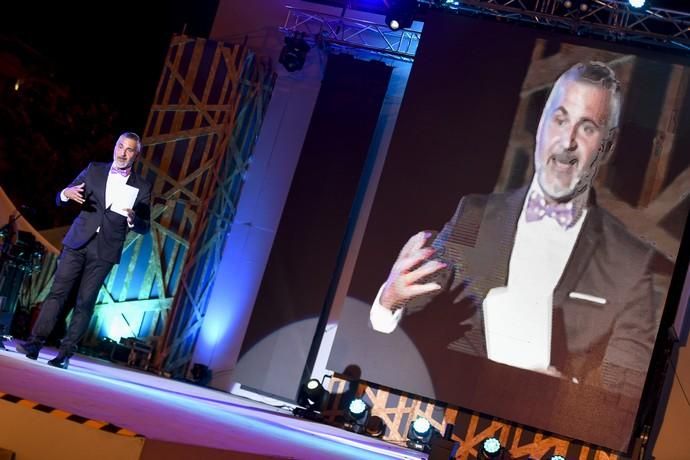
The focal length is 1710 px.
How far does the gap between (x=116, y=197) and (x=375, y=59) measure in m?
8.27

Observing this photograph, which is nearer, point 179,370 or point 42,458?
point 42,458

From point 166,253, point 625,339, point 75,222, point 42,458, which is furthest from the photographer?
point 166,253

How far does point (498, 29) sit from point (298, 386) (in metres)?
4.29

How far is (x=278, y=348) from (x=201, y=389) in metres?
1.96

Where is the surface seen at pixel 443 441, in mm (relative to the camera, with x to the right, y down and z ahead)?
(584, 1255, 10133)

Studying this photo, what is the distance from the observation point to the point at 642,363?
51.6 feet

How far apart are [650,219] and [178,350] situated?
5.48 metres

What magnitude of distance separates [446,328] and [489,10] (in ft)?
11.3

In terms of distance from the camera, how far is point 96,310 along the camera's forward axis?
18875 mm

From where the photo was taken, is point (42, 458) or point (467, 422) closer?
point (42, 458)

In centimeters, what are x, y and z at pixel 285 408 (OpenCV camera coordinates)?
(-62, 185, 1769)

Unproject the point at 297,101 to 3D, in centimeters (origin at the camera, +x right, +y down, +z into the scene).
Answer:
(-55, -148, 1964)

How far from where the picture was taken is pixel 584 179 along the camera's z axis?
16.6m

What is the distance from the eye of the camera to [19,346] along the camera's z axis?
12937 mm

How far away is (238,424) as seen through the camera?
32.6ft

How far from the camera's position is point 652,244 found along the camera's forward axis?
16.2 m

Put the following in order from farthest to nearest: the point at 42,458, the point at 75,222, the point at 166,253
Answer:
the point at 166,253 > the point at 75,222 > the point at 42,458

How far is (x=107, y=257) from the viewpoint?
11.4 meters

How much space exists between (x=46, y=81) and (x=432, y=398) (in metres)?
10.7

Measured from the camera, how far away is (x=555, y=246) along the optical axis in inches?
649

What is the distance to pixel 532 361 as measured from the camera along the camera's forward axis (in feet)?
53.2
